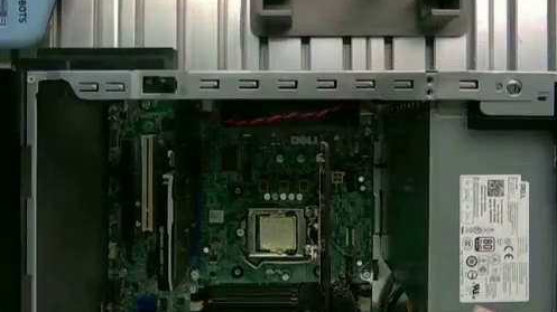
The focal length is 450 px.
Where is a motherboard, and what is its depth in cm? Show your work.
Position in the image: (220, 198)
Opposite edges: (109, 236), (373, 242)
Apparent span = sqrt((373 - 109)**2 + (242 - 236)**2) = 264 px
True span ~ 24.1 cm
Distance = focal length * true span / apparent span = 450 * 24.1 / 264 = 41.1 cm
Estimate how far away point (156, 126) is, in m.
0.405
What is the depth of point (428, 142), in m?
0.269
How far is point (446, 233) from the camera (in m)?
0.267
